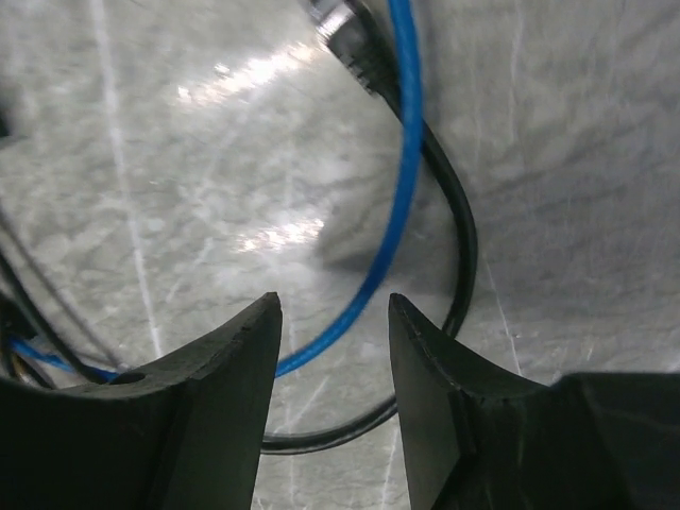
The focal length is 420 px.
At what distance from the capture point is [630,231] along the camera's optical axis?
13.0 centimetres

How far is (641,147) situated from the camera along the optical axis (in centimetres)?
12.0

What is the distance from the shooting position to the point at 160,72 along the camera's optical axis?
0.492 ft

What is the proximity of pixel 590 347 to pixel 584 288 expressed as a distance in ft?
0.08

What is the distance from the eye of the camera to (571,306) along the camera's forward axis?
0.477ft

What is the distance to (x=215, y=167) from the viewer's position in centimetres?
16.0

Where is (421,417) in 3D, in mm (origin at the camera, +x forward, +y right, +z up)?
(82, 14, -32)

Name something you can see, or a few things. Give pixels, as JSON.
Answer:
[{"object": "loose blue cable", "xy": [398, 211]}]

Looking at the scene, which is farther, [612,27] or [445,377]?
[612,27]

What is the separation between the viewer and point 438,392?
0.07 metres

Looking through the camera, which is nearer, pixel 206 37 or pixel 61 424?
pixel 61 424

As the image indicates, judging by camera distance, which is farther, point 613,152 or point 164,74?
point 164,74

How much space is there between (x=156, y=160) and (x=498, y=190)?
0.13 m

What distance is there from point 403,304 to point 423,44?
0.08 metres

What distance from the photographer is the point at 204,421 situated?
0.07 m

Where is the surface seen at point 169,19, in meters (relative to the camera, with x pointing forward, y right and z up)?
(0.141, -0.061, 0.079)

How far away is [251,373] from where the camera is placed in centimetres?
10.6

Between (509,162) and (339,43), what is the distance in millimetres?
63
